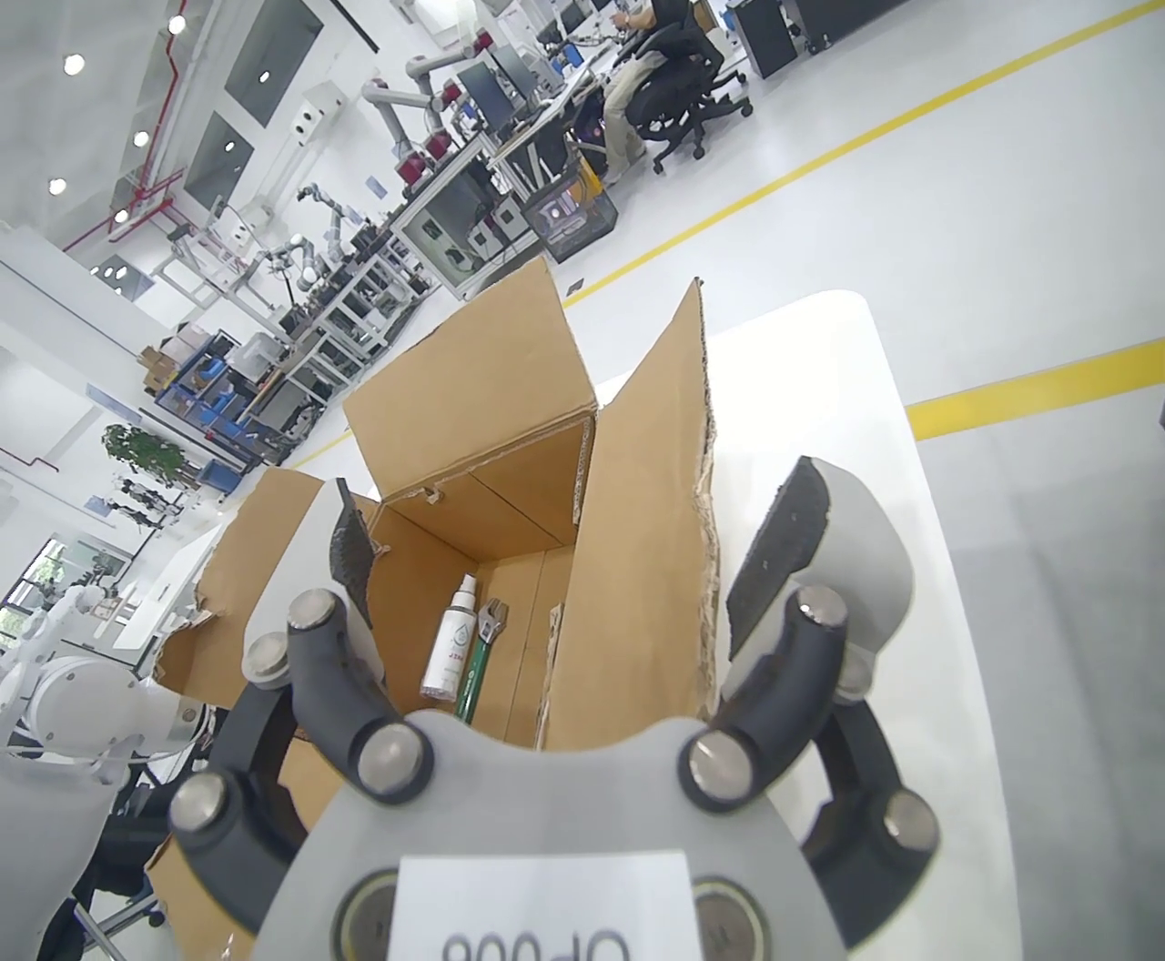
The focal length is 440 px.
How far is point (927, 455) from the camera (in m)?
0.841
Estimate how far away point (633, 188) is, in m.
2.869
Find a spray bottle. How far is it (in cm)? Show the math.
Pixel: (450, 637)
Edge pixels: (436, 699), (470, 576)
Span in the image = sqrt((470 - 436)^2 + (699 - 576)^2) = 128 px
Actual span ≈ 13.2 cm
Depth = focal length * actual span / span in the image = 440 * 13.2 / 128 = 45.4 cm
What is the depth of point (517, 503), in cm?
41.6
